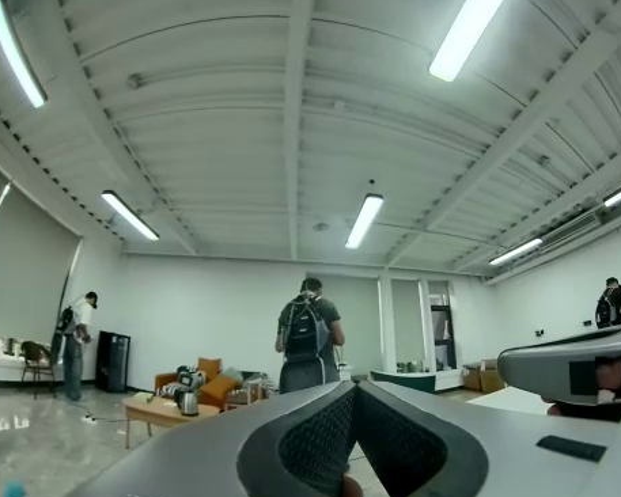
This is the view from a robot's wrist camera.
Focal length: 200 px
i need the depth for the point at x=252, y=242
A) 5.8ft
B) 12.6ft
B) 12.6ft
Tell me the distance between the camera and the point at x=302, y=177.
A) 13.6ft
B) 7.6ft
B) 7.6ft
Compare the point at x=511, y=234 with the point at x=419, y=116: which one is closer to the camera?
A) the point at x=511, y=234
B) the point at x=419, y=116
B) the point at x=419, y=116
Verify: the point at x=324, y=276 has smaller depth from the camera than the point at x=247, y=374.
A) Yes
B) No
B) No
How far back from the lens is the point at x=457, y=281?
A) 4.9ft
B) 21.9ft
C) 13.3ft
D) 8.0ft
C) 13.3ft
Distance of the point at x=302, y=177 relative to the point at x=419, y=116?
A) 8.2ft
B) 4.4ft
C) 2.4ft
B) 4.4ft
